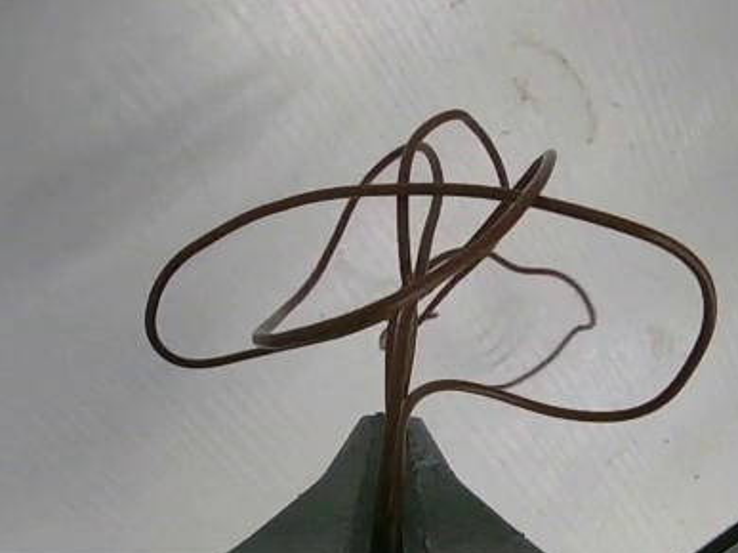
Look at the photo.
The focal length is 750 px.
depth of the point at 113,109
Approximately 0.214m
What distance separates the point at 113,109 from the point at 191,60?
Approximately 0.026m
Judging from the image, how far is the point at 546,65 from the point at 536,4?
Approximately 0.018m
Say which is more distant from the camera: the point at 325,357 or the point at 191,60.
The point at 325,357
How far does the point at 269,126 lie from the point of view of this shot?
Approximately 0.226m
